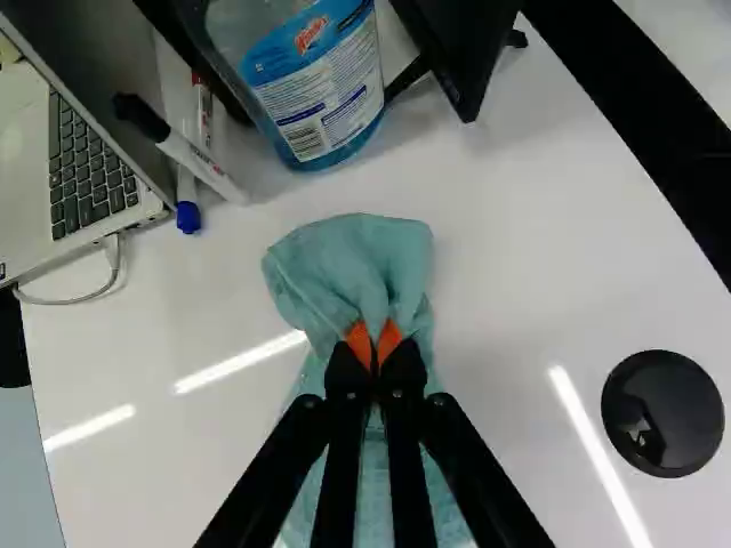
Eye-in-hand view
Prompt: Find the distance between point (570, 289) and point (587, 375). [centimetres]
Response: approximately 6.5 cm

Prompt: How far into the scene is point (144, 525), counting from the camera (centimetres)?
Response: approximately 21.2 cm

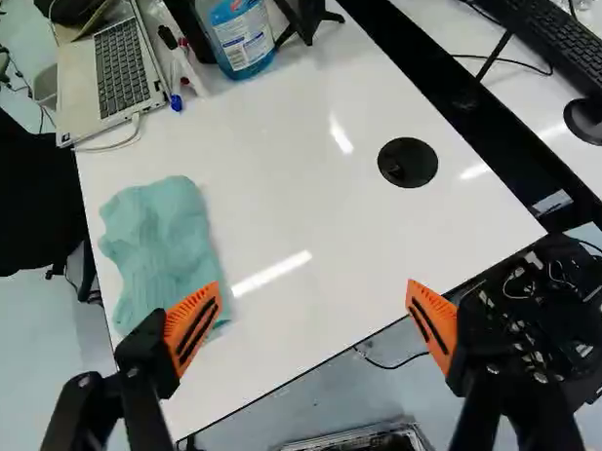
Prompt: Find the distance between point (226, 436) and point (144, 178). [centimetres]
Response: approximately 106.7 cm

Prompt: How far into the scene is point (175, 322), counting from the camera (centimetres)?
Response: approximately 13.1 cm

